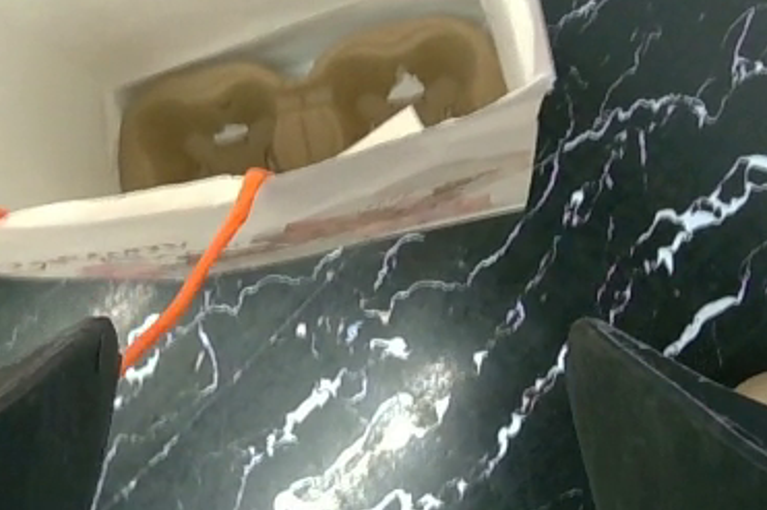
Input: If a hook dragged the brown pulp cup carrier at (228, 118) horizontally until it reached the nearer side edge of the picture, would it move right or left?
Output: Left
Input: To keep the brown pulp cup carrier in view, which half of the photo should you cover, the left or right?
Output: Right
